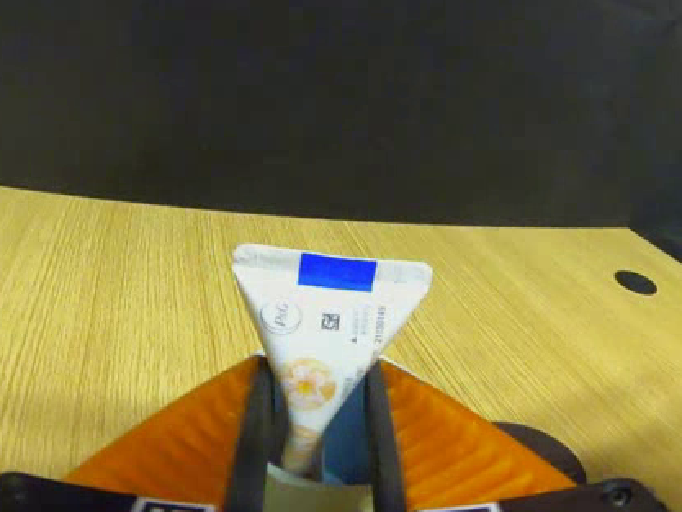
1. Distance of point (54, 427) from the lens, in cm?
Roughly 25.0cm.
2. Point (49, 437) is how far from the camera, in cm?
Roughly 24.3cm.
3. Is point (69, 74) less than 60cm away from where the picture was taken?
Yes.
4. Work out whether point (596, 391) or point (30, 445) is the more distant one.
Point (596, 391).
5. Which one is closer to the lens, point (313, 501) or point (522, 247), in this image?
Point (313, 501).
6. distance from point (522, 247) to point (49, 437), in cm?
Roughly 51.2cm.
